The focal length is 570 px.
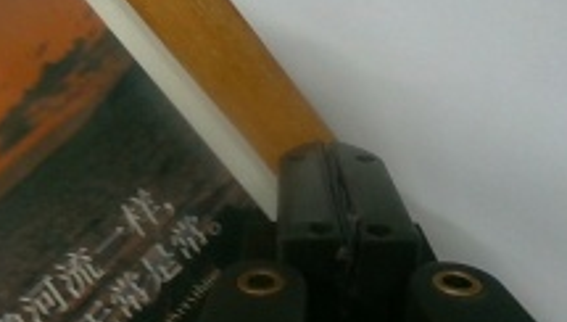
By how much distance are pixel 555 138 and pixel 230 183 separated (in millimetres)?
84

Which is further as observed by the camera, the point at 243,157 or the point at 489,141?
the point at 489,141

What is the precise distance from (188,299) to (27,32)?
57mm

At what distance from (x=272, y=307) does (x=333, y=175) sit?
35mm

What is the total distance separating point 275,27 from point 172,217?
3.36 inches

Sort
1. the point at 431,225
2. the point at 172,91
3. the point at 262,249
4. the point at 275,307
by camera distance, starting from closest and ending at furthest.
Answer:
the point at 275,307 < the point at 262,249 < the point at 172,91 < the point at 431,225

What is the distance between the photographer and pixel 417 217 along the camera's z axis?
0.443 feet

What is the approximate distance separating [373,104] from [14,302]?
0.10 m

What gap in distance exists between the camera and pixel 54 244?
0.322 feet

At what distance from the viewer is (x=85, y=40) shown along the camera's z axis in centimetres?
10.8

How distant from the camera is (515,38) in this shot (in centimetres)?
16.0

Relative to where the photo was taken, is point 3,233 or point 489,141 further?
point 489,141

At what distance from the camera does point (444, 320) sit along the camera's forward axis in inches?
2.61

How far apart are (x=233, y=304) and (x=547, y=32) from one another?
0.433ft

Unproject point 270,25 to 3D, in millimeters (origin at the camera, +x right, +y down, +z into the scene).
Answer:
(-4, -41, 172)

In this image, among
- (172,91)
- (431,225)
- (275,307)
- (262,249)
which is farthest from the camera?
(431,225)

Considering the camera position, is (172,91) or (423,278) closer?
(423,278)

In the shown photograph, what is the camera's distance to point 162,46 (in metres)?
0.11

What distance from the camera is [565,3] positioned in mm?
165

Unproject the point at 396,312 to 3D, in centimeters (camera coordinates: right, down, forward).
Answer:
(1.5, 2.1, 7.8)

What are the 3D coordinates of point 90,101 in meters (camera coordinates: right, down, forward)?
(-0.036, -0.011, 0.106)

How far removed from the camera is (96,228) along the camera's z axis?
10.0cm

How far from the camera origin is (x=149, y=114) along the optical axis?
0.11m
